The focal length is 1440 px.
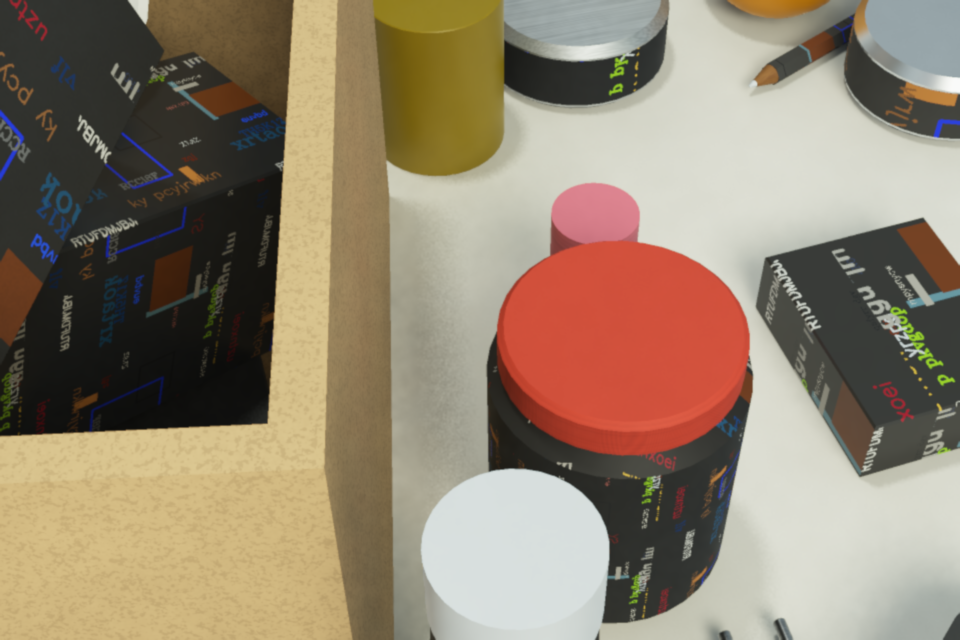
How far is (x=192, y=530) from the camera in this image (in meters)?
0.27

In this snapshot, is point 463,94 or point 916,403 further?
point 463,94

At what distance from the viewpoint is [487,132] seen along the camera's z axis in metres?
0.62

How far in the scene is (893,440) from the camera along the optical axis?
50.3 centimetres

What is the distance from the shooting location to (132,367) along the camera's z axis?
44.1cm

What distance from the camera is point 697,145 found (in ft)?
2.08

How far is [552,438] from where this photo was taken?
41.5 cm

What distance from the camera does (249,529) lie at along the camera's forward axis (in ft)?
0.87

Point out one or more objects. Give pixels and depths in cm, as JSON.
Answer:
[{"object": "jar", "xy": [627, 406], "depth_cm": 40.2}, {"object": "pencil", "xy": [804, 54], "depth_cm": 66.0}]

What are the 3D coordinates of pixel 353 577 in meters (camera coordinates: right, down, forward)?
(-0.027, 0.056, 0.310)

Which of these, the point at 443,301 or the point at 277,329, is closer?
the point at 277,329

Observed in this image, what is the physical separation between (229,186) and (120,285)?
0.143ft

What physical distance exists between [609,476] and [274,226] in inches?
5.25

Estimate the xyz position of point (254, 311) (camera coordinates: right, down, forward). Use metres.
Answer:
(-0.074, -0.003, 0.474)

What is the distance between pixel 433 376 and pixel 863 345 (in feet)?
0.53

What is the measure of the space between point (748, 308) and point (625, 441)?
0.18 meters

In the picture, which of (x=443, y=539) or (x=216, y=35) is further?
(x=216, y=35)

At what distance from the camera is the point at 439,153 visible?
2.013ft
